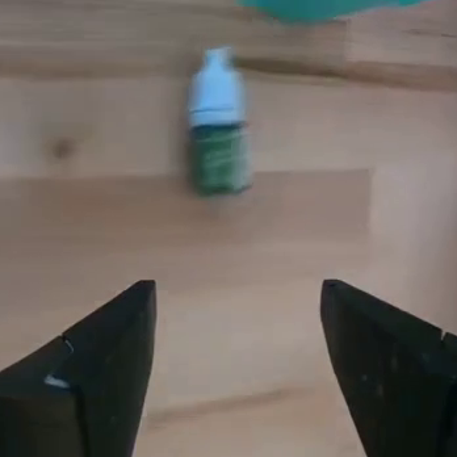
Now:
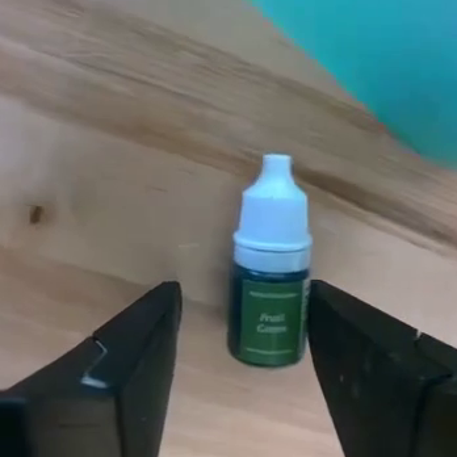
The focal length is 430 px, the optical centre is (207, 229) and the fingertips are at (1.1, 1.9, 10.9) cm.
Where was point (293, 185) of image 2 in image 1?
[226, 65]
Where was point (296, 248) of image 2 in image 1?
[232, 106]
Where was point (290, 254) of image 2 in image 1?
[229, 110]
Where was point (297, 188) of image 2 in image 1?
[228, 66]
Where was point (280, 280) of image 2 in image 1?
[222, 127]
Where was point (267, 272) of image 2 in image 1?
[212, 124]
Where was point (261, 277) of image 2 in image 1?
[208, 129]
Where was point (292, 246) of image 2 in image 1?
[229, 104]
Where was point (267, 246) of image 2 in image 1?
[210, 106]
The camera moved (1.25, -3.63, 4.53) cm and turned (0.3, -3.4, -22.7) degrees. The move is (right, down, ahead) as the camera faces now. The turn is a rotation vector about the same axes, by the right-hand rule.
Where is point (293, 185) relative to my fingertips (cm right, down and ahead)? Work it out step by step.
Same point in image 1: (226, 65)
Lens distortion: small
Without the rotation = (226, 65) rotated by (-0.3, 3.4, 22.7) degrees = (313, 91)
Shift in y = 91 - 185 = -94 px
Pixels from centre = 91 - 229 = -138 px
Depth = (focal length * move down - pixels from centre * move ahead) / shift = (430 * (-3.63) - (-138) * 4.53) / (-94) = (-1560.9 - (-625.14)) / (-94) = -935.76 / (-94) = 10.0 cm
Right of the camera = (x - centre x) * depth / focal length = (293 - 207) * 10.0 / 430 = 2.0 cm
Down from the camera = (y - centre y) * depth / focal length = (185 - 229) * 10.0 / 430 = -1.0 cm
Offset = (right, down, depth) - fingertips = (2.0, -1.0, 10.0) - (1.1, 1.9, 10.9) = (0.9, -2.9, -0.9) cm
Between the fingers? no
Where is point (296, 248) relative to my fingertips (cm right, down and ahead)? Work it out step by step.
Same point in image 1: (232, 106)
Lens distortion: small
Without the rotation = (232, 106) rotated by (-0.3, 3.4, 22.7) degrees = (303, 132)
Shift in y = 132 - 248 = -116 px
Pixels from centre = 132 - 229 = -97 px
Depth = (focal length * move down - pixels from centre * move ahead) / shift = (430 * (-3.63) - (-97) * 4.53) / (-116) = (-1560.9 - (-439.41)) / (-116) = -1121.49 / (-116) = 9.7 cm
Right of the camera = (x - centre x) * depth / focal length = (296 - 207) * 9.7 / 430 = 2.0 cm
Down from the camera = (y - centre y) * depth / focal length = (248 - 229) * 9.7 / 430 = 0.4 cm
Offset = (right, down, depth) - fingertips = (2.0, 0.4, 9.7) - (1.1, 1.9, 10.9) = (0.9, -1.5, -1.2) cm
Between the fingers? maybe
